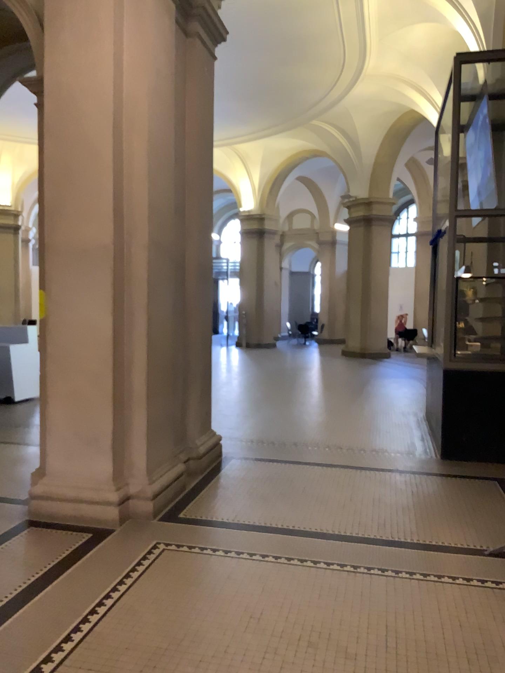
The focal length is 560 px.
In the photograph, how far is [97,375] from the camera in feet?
13.2

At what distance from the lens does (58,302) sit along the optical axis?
13.4ft

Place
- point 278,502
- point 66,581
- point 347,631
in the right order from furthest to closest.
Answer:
1. point 278,502
2. point 66,581
3. point 347,631

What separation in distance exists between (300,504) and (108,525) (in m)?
1.43

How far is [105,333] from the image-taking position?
3.99 metres

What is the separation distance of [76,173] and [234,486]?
274 centimetres

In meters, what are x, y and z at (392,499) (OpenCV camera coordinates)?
(1.12, 1.35, 4.49)

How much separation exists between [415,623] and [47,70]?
13.8ft

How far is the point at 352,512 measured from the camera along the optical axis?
4227 mm

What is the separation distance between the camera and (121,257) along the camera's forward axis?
4094mm

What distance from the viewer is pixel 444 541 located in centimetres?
378

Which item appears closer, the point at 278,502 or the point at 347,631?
the point at 347,631

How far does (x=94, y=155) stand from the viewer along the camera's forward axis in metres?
3.96

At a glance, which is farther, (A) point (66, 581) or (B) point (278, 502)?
(B) point (278, 502)

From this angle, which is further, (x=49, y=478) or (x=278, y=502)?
(x=278, y=502)

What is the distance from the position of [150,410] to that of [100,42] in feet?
8.93

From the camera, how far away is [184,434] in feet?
16.2

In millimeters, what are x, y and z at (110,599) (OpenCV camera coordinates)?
(-737, 1414, 2955)

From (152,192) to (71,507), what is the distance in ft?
7.75

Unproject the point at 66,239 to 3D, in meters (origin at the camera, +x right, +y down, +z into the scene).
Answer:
(-1.33, -0.64, 4.04)

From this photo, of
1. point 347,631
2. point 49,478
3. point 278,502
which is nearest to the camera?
point 347,631

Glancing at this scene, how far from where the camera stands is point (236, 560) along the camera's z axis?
3441 millimetres

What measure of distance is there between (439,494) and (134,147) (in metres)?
3.63
